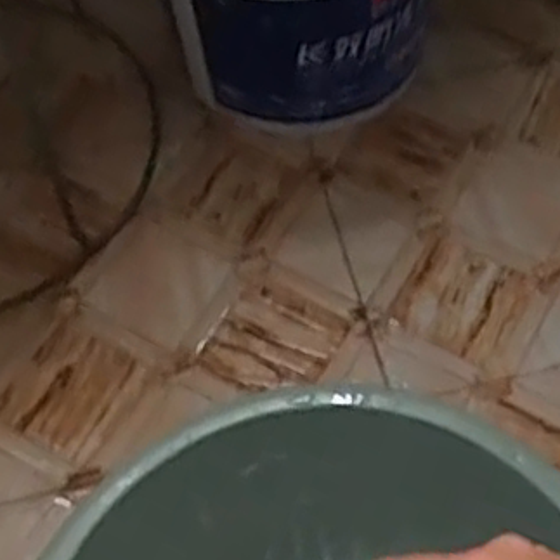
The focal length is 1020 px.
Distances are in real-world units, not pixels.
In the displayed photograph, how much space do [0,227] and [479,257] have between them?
38.8 centimetres

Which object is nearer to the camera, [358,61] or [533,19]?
[358,61]

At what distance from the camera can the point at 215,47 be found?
79.4 centimetres

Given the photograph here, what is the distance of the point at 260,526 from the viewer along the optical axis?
673 mm

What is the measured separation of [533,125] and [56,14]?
472mm

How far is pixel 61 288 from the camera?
31.40 inches

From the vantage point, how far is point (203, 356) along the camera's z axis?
0.771 meters

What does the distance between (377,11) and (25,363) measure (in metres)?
0.371

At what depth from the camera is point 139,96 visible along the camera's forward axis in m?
0.913

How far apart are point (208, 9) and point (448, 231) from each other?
0.257 metres

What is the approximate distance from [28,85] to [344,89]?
321 millimetres

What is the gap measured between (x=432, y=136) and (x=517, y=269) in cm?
15.1

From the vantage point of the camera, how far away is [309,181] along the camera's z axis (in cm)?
83.1

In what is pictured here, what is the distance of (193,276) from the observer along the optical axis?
2.678 feet

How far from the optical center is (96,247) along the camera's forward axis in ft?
2.686

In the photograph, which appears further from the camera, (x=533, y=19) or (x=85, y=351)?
(x=533, y=19)

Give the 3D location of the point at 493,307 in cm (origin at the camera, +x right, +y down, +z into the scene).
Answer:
(16.2, 2.1, 77.0)

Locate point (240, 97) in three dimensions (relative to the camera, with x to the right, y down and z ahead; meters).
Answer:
(-0.033, -0.151, 0.836)

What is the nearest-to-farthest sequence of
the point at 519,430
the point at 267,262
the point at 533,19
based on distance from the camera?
the point at 519,430 → the point at 267,262 → the point at 533,19

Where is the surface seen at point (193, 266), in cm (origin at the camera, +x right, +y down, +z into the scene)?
(-6.9, -1.2, 82.2)

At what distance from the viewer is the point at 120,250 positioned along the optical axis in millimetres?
821

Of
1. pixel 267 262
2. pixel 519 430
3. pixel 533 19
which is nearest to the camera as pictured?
pixel 519 430

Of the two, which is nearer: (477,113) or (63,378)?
(63,378)
